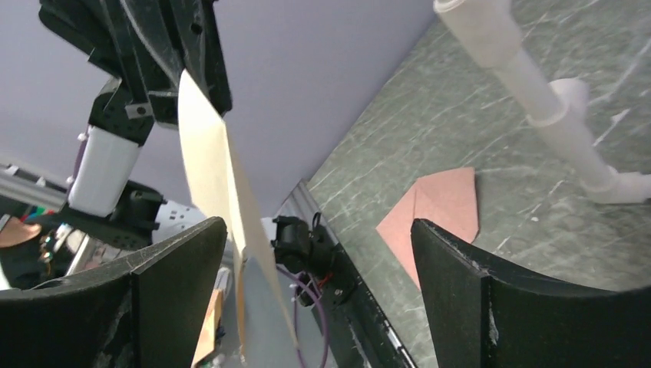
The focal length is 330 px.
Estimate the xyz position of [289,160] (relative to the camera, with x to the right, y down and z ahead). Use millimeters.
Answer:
(-110, -58, 876)

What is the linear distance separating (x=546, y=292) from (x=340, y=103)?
82.3cm

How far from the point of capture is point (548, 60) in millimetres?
526

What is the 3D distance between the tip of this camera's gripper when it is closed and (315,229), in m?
0.613

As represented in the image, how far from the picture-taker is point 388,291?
1.806ft

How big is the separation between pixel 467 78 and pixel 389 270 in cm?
39.3

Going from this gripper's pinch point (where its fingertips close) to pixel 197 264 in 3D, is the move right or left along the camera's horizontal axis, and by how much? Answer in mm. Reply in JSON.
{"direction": "left", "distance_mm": 42}

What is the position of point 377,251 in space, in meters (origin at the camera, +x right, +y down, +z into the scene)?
(0.084, 0.125, 0.609)

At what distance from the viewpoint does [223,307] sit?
2.887 feet

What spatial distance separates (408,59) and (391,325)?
61.1 cm

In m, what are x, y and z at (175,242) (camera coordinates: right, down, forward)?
(-0.052, 0.020, 0.110)

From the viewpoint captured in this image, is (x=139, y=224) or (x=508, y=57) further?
(x=139, y=224)

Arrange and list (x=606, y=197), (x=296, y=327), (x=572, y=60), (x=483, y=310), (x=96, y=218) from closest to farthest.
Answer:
1. (x=483, y=310)
2. (x=606, y=197)
3. (x=96, y=218)
4. (x=572, y=60)
5. (x=296, y=327)

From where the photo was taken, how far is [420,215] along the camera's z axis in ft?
1.882

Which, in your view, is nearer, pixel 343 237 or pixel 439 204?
pixel 439 204

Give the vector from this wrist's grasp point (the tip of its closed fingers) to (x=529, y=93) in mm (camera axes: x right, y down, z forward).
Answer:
(162, -89, 112)

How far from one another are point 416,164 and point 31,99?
30.47 inches

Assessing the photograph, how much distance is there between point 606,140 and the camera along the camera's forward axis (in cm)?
41.4

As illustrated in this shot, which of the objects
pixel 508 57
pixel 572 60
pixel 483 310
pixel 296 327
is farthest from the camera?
pixel 296 327

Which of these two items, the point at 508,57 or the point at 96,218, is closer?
the point at 508,57

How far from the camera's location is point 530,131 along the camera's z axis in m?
0.496

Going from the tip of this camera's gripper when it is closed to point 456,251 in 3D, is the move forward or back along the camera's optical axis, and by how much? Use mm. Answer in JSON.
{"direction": "back", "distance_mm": 51}

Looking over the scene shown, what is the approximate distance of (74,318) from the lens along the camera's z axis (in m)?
0.062

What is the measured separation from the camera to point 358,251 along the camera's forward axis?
643 mm

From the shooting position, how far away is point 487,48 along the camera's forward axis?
0.227m

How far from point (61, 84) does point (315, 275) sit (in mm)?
637

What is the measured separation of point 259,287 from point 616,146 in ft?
2.461
